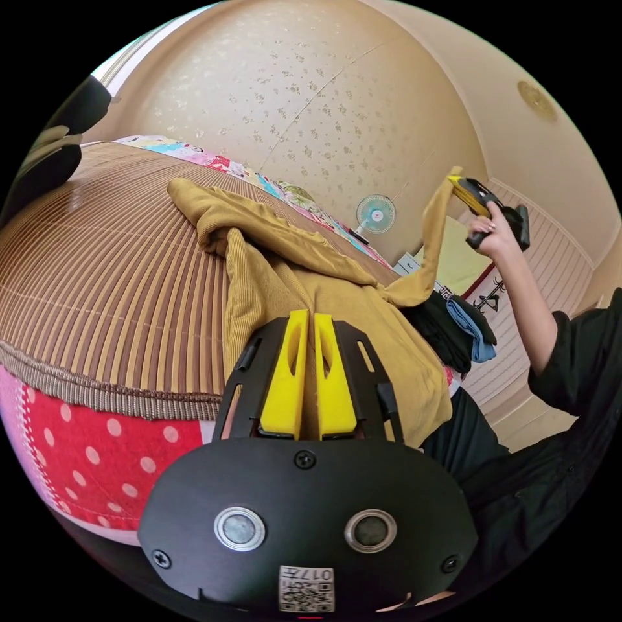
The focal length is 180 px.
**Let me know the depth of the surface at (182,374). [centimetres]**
about 9.2 centimetres

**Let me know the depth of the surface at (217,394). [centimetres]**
about 10.0 centimetres

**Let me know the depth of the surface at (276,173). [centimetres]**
about 137.7 centimetres

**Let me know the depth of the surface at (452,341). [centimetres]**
about 52.4 centimetres

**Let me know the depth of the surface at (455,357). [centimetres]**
about 51.4 centimetres

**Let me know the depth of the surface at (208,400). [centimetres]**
about 9.4 centimetres

